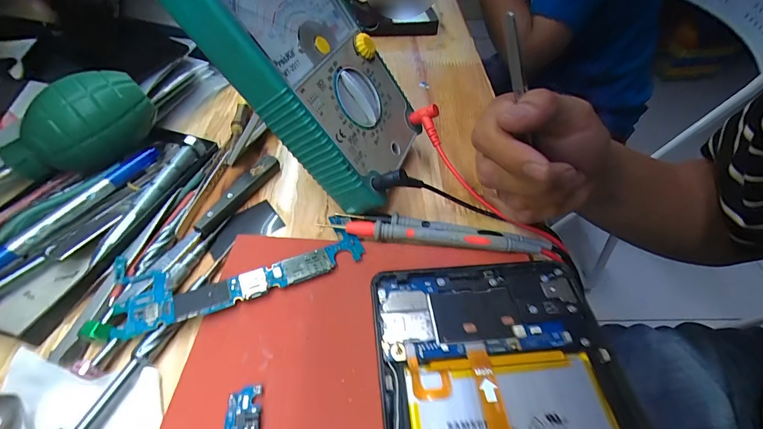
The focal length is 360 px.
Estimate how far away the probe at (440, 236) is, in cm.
23.8
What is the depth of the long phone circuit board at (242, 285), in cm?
21.9
